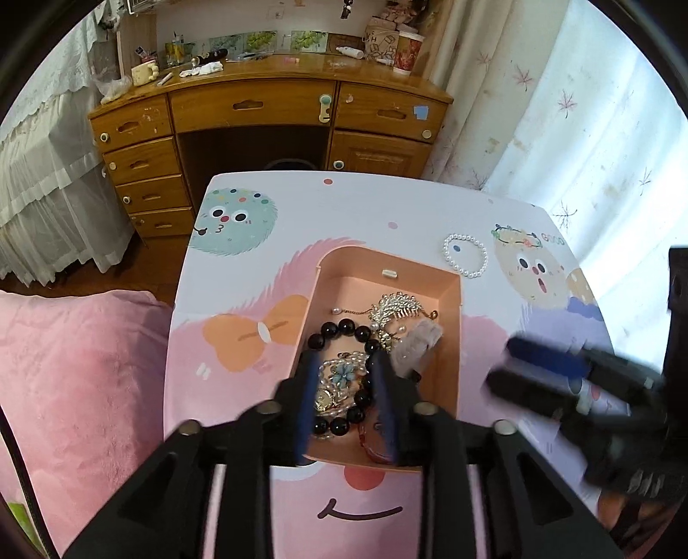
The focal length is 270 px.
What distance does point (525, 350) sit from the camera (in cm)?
13.0

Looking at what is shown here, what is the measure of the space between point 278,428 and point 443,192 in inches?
16.33

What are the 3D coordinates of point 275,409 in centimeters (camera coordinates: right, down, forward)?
(-2.1, 3.7, 7.6)

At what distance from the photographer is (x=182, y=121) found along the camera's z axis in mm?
560

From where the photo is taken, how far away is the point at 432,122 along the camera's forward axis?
2.170 feet

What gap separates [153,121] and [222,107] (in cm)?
23.8

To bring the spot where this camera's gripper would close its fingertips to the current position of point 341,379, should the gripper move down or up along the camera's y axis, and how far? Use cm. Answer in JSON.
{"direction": "down", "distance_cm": 3.5}

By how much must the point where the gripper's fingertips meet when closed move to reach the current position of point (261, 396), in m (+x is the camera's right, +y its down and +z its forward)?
(-0.067, 0.052, 0.070)

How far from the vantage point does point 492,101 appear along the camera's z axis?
44.7 cm

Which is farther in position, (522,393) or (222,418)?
(222,418)

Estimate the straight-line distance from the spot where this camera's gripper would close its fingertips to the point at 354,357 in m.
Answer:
0.096

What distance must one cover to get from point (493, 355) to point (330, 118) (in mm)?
721

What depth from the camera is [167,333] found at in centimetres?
44.5

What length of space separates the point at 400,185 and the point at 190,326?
13.33 inches

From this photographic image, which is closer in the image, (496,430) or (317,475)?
(496,430)

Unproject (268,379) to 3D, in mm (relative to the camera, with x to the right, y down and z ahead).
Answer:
(-62, 74, 209)

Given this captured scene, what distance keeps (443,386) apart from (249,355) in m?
0.168

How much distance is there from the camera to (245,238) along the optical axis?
0.281 metres

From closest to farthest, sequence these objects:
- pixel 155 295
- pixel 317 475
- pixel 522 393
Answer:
pixel 522 393 → pixel 317 475 → pixel 155 295

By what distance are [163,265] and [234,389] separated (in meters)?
1.044

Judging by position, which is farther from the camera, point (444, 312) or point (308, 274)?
point (308, 274)

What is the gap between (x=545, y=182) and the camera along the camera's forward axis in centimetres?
43.1

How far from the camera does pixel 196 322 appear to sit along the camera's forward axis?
223 millimetres

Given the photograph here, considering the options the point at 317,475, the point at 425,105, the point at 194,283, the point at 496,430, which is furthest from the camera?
the point at 425,105

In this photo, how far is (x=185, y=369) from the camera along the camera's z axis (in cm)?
19.9

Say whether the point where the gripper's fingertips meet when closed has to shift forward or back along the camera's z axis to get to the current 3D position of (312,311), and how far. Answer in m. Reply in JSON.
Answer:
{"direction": "forward", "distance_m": 0.079}

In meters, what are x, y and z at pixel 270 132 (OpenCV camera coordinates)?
(-0.258, -0.568, 0.796)
